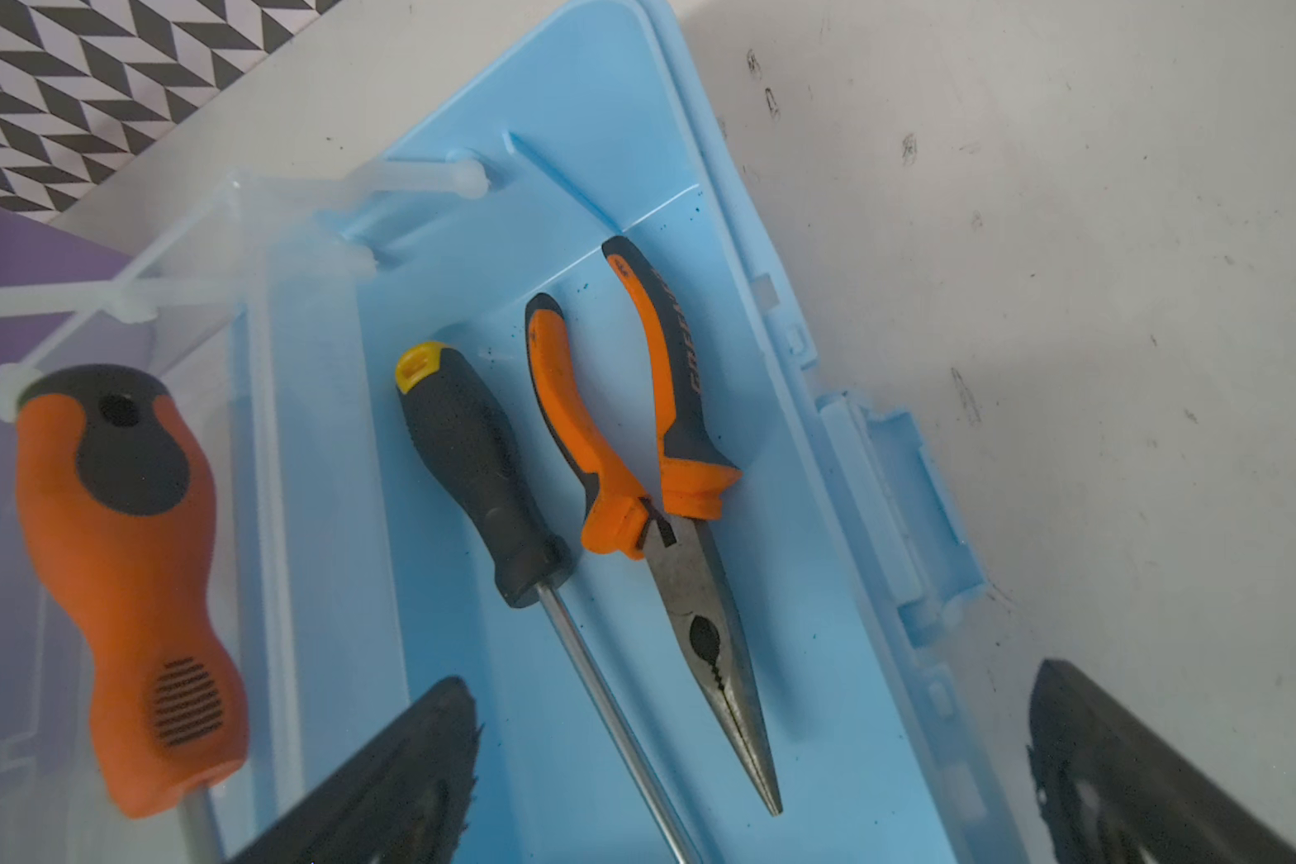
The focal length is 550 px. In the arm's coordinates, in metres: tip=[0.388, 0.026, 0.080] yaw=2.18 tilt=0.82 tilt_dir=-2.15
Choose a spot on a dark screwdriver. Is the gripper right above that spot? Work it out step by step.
Dark screwdriver: at (458, 424)
Where the gripper would land: (800, 639)
Error right in the picture ≈ -0.112 m
Error up in the picture ≈ 0.061 m
Picture right, in the arm's axes = (cos(yaw), sin(yaw)) = (cos(2.18), sin(2.18)) = (-0.572, 0.820)
Picture up, in the arm's axes = (-sin(yaw), cos(yaw)) = (-0.820, -0.572)
Move = error right × picture right + error up × picture up = -0.112 × (-0.572, 0.820) + 0.061 × (-0.820, -0.572) = (0.014, -0.127) m
Goal = tip + move = (0.388, 0.026) + (0.014, -0.127) = (0.402, -0.101) m
Distance to move = √(0.014² + (-0.127)²) = 0.128 m
Lined up (within 0.02 m)? 0.128 ≥ 0.02, so no
